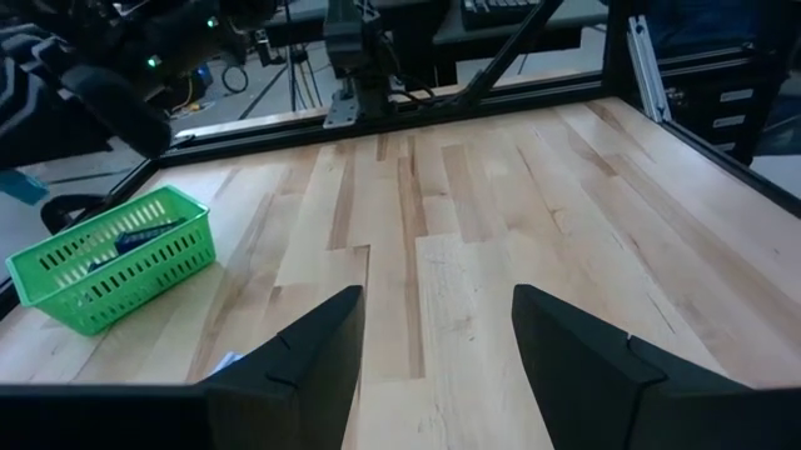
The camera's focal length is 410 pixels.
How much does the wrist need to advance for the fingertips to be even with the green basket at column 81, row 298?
19.0 cm

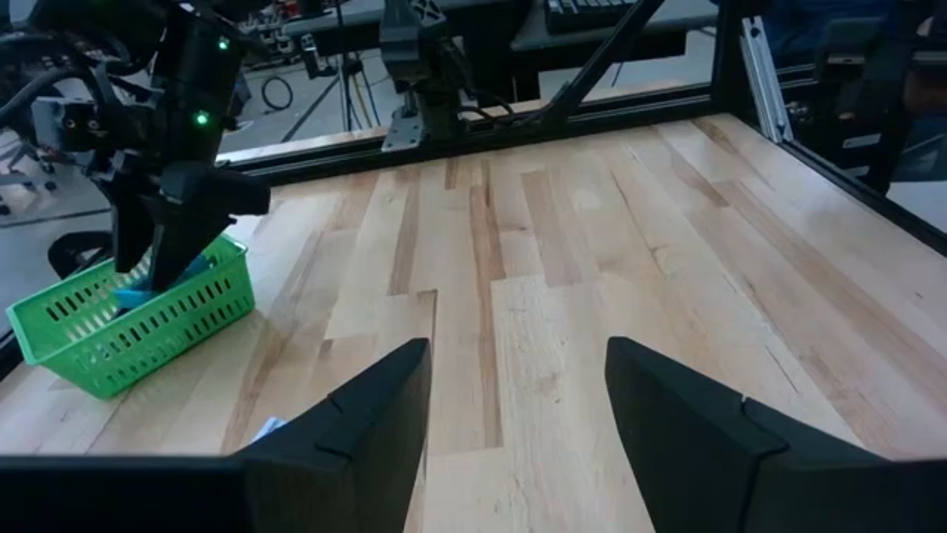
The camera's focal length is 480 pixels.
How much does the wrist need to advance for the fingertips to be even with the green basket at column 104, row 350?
19.2 cm

